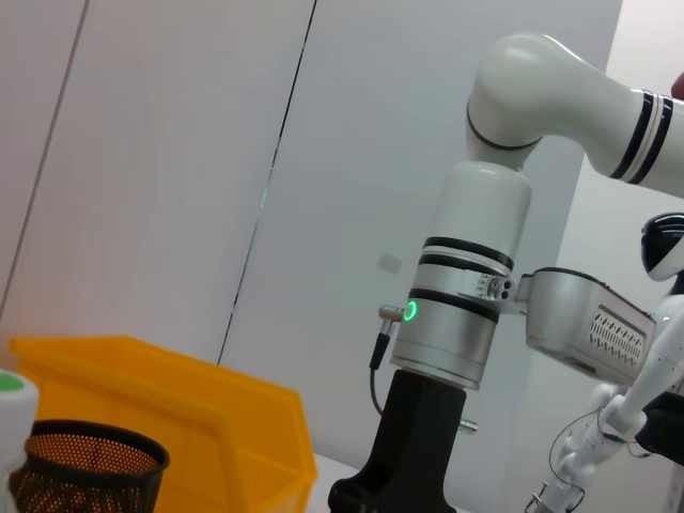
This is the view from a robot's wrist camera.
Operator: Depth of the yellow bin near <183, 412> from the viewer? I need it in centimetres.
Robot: The camera is 43.7 cm from the yellow bin near <183, 412>.
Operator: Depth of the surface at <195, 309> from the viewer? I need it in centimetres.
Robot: That's 81.5 cm.
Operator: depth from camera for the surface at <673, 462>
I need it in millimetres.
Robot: The surface at <673, 462> sits about 1947 mm away.
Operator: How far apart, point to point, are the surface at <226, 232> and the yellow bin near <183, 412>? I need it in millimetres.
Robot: Roughly 428 mm.
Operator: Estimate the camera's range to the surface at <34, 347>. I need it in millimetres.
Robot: The depth is 476 mm.
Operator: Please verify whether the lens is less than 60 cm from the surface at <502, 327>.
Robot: no
